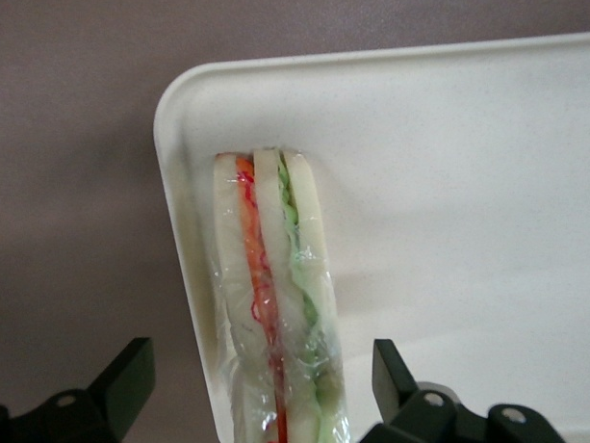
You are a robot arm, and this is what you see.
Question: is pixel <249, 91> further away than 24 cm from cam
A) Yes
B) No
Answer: B)

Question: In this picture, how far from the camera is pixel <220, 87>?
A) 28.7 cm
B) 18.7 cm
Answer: B)

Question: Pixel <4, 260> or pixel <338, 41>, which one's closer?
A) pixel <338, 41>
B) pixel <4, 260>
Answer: A)

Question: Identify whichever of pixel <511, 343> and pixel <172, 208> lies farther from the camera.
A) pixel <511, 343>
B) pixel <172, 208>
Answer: A)

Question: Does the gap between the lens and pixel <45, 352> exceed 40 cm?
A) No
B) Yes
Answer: A)

